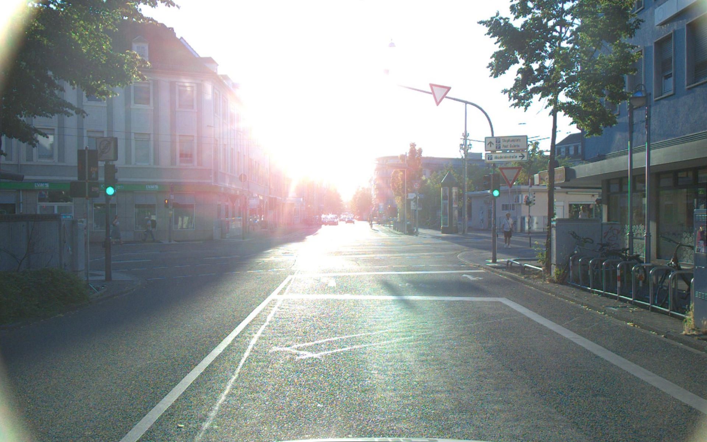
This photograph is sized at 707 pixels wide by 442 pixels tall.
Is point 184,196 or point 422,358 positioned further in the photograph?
point 184,196

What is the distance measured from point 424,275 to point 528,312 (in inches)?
242

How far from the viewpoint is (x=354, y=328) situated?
838cm

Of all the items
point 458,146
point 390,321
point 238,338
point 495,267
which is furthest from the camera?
point 458,146

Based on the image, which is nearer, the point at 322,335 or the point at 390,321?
the point at 322,335

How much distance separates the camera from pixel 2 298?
9253mm

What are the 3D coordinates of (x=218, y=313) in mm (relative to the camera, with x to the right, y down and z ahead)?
(-2342, 1530, 9911)

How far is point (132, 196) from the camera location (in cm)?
4012

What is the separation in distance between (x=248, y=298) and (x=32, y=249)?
4765 millimetres

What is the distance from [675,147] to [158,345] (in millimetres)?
13126

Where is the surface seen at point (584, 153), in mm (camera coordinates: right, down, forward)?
(9314, -2504, 24587)

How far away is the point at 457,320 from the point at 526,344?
71.1 inches

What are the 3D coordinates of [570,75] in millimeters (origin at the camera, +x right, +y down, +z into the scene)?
(5420, -3475, 15265)

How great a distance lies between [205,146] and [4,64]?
31.7 m

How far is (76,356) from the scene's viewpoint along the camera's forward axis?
6.94m

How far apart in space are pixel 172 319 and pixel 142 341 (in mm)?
1666

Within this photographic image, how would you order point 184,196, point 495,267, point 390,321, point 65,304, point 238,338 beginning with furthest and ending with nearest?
1. point 184,196
2. point 495,267
3. point 65,304
4. point 390,321
5. point 238,338

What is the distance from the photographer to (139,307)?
10.8 m

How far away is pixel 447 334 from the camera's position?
798 centimetres

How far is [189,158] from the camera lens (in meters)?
42.0

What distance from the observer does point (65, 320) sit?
964 centimetres

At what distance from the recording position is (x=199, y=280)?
1548 cm

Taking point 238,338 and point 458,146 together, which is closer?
point 238,338
